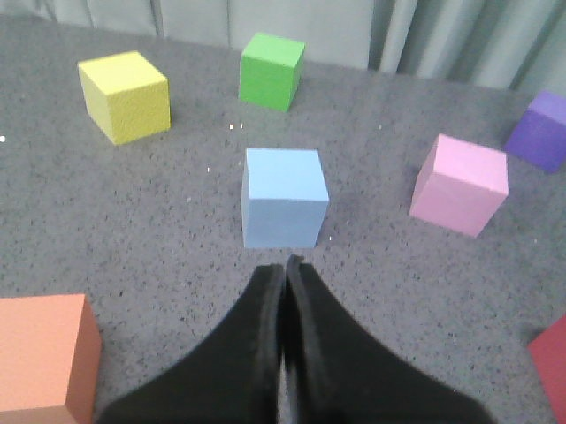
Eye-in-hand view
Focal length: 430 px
### What's the range from the camera to the blue block at (283, 197)?
A) 1280 millimeters B) 637 millimeters C) 317 millimeters
C)

### Which one is more distant from the lens: the orange cube at (44, 353) or the yellow cube at (124, 96)?
A) the yellow cube B) the orange cube
A)

### Estimate the camera's range to the surface at (286, 23).
A) 581 millimeters B) 900 millimeters
A)

### Which of these is closer to the viewer: the surface at (379, 358) or the surface at (24, 121)?
A) the surface at (379, 358) B) the surface at (24, 121)
A)

### What's the distance to the surface at (553, 117) from the camera position?
A) 459 millimeters B) 222 millimeters
A)

### Where along the depth axis is the surface at (327, 301), counting from the camera?
A) 60 millimeters B) 98 millimeters
B)

### how far is the blue block at (283, 197) from the orange cube at (44, 353) in real life
A) 173 millimeters B) 331 millimeters
A)

### Identify whichever of the surface at (323, 132) and the surface at (517, 335) lies farther from the camera.
A) the surface at (517, 335) B) the surface at (323, 132)
B)

